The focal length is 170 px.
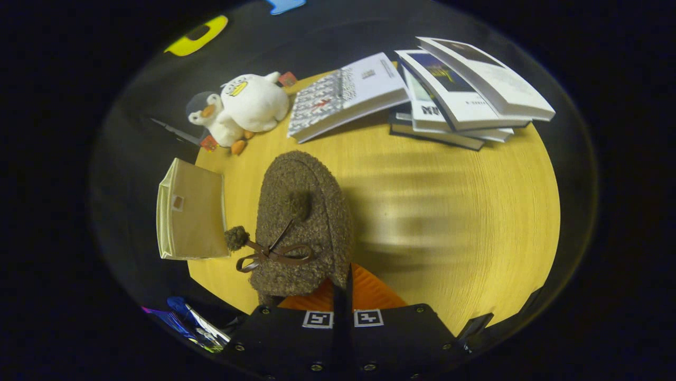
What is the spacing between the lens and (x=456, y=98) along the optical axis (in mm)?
157

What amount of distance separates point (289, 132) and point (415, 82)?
26.0 cm

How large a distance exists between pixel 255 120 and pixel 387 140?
0.30 metres

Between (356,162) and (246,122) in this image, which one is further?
(246,122)

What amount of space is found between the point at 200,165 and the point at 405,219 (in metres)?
0.76

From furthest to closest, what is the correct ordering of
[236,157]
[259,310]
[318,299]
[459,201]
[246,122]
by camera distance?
[236,157]
[246,122]
[459,201]
[318,299]
[259,310]

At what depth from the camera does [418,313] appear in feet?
0.20

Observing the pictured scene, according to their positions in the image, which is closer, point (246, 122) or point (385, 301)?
point (385, 301)

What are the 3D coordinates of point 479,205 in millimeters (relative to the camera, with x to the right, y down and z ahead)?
(206, 14, 202)

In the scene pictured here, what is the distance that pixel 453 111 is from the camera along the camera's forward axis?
6.19 inches

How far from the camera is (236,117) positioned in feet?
1.02

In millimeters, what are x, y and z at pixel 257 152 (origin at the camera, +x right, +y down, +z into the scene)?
(-215, -129, 388)

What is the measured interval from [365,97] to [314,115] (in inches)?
4.08

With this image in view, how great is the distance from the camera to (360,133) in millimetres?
297

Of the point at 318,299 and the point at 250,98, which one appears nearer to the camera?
the point at 318,299

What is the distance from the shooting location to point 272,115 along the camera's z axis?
350 millimetres

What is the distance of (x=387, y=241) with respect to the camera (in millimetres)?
242

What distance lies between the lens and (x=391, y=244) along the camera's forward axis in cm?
23.9

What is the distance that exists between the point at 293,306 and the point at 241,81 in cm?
47.7

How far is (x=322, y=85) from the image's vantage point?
298mm

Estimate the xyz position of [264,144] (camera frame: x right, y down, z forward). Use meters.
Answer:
(-0.196, -0.153, 0.386)

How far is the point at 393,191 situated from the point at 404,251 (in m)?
0.10

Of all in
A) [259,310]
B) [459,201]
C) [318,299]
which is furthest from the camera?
[459,201]
